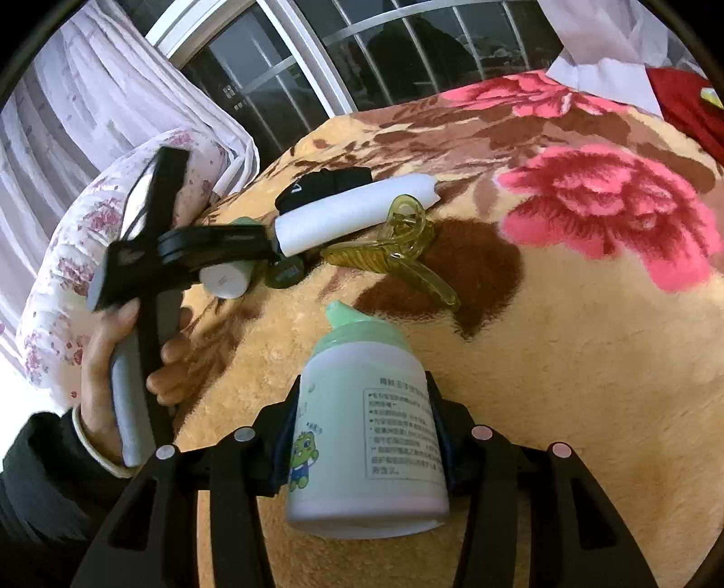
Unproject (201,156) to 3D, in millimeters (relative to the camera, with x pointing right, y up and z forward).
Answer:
(-370, 356, 476)

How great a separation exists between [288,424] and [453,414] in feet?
0.177

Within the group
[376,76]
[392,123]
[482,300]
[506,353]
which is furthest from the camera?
[376,76]

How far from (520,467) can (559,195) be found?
177 millimetres

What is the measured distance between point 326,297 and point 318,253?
4.8 cm

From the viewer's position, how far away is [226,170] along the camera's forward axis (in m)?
0.528

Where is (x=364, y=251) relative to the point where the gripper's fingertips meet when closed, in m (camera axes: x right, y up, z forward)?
(-0.001, 0.076, 0.044)

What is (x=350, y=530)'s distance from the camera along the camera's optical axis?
0.064 meters

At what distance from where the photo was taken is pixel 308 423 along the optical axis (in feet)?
0.250

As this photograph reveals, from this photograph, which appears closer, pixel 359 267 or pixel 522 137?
pixel 359 267

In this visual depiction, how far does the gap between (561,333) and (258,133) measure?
807 mm

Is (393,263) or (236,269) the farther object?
(236,269)

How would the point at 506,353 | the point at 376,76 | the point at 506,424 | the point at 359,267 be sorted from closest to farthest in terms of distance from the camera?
the point at 506,424 < the point at 506,353 < the point at 359,267 < the point at 376,76

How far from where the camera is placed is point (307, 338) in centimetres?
17.3

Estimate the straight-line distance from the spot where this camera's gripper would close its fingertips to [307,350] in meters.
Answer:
0.053

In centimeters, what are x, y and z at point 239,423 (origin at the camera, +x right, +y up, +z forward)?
(-7.3, -6.4, 14.1)

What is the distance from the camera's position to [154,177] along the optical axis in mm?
135

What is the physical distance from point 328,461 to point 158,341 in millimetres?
154

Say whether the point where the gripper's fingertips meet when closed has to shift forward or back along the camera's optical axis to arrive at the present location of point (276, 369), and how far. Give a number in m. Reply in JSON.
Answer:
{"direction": "forward", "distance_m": 0.035}

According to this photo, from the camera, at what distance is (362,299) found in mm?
173

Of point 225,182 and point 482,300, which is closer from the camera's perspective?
point 482,300

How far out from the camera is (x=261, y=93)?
505mm

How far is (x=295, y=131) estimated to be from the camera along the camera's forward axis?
59.9cm

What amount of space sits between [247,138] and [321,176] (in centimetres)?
47.3

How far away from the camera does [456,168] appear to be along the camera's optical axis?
0.217 m

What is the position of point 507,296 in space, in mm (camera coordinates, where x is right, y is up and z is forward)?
(73, 9, 129)

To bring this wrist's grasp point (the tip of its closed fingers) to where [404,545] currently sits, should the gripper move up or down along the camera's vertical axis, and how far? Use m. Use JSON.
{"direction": "down", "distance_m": 0.044}
